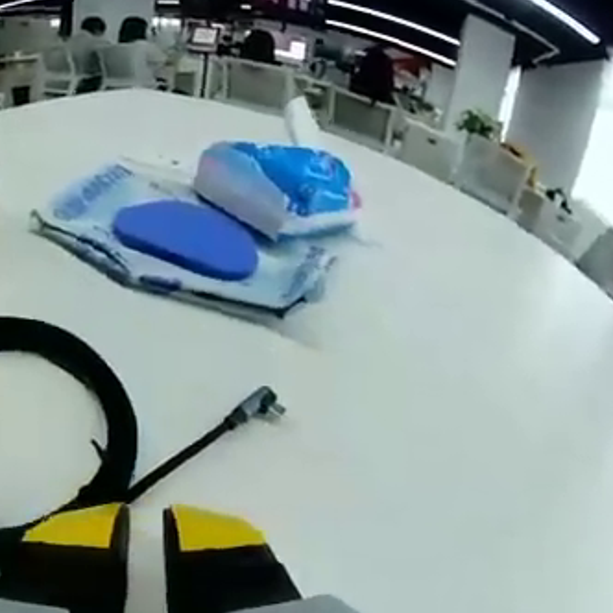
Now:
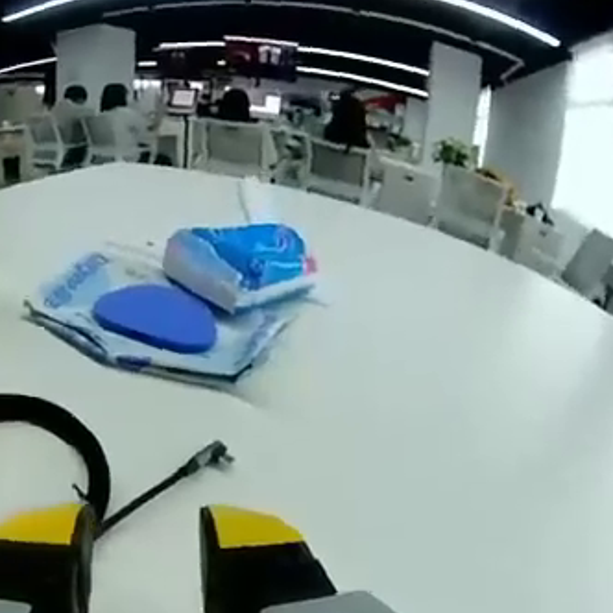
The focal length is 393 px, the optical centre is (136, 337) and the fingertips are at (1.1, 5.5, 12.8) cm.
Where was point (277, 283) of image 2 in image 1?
[325, 213]
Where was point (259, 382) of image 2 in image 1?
[305, 318]
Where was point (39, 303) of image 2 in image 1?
[49, 215]
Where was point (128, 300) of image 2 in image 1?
[154, 215]
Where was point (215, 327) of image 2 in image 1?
[256, 254]
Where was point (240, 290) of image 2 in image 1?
[288, 215]
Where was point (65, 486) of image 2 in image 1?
[82, 441]
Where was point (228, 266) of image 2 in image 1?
[274, 187]
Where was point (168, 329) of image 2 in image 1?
[201, 251]
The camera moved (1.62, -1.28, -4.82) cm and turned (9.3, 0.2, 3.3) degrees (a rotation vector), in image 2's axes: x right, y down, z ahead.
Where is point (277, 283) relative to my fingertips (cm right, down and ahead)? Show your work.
Match in image 1: (325, 213)
Lens distortion: too large to triangulate
Depth by eye ≈ 34.5 cm
Right of the camera ≈ 13.1 cm
Down from the camera ≈ -5.0 cm
Offset = (right, down, depth) - fingertips = (13.1, -5.0, 34.5) - (1.1, 5.5, 12.8) = (12.0, -10.5, 21.7) cm
Would the fingertips close on that exact spot? no
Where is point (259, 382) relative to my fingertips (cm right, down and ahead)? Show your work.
Match in image 1: (305, 318)
Lens distortion: too large to triangulate
Depth by eye ≈ 28.2 cm
Right of the camera ≈ 9.2 cm
Down from the camera ≈ 3.4 cm
Offset = (right, down, depth) - fingertips = (9.2, 3.4, 28.2) - (1.1, 5.5, 12.8) = (8.1, -2.1, 15.4) cm
Would the fingertips close on that exact spot? no
